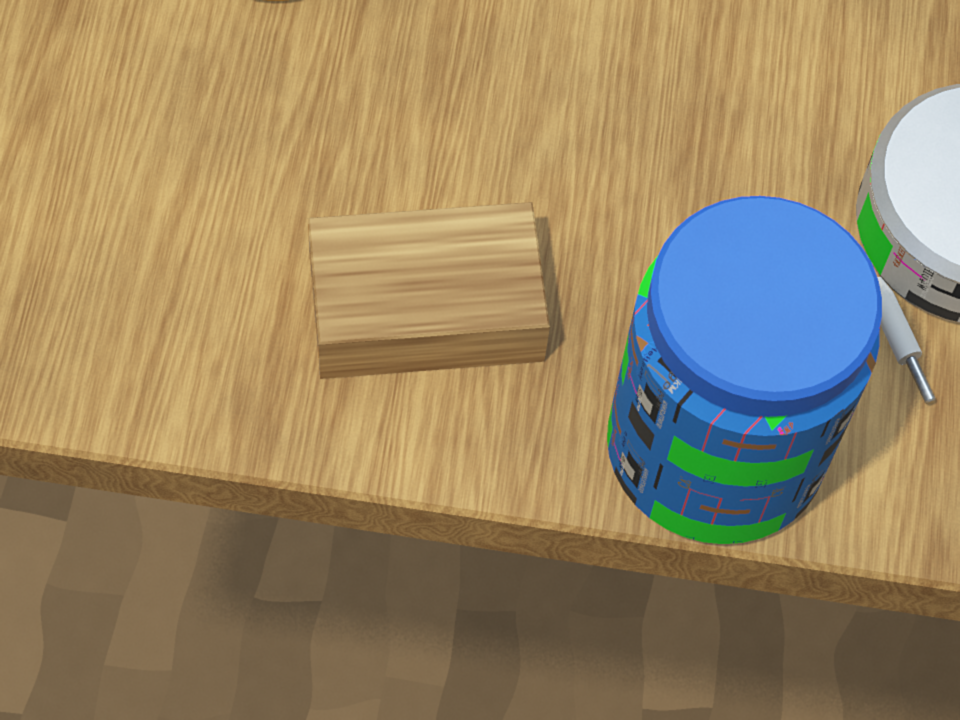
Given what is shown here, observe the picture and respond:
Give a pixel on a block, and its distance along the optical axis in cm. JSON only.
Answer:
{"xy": [427, 290], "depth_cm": 76.1}

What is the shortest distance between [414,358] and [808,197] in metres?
0.162

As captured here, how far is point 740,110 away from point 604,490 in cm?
16.4

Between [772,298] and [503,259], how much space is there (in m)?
0.128

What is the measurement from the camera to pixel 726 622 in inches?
67.71

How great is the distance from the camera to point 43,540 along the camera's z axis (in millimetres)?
1724

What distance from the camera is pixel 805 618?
5.658 ft

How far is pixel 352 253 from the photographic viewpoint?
0.766 meters

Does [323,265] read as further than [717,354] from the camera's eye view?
Yes

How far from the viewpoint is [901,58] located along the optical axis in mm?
846

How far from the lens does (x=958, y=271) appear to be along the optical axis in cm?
76.7

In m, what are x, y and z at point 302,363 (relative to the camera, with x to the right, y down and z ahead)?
(-0.062, 0.001, 0.777)

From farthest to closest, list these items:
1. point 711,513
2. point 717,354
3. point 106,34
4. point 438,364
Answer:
point 106,34 > point 438,364 > point 711,513 > point 717,354

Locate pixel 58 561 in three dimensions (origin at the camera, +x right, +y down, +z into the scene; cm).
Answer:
(-32.4, 15.5, 171.7)

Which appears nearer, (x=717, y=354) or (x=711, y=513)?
(x=717, y=354)

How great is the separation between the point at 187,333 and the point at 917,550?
262mm

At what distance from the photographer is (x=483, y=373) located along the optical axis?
77.9 cm

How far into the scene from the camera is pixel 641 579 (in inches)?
68.21
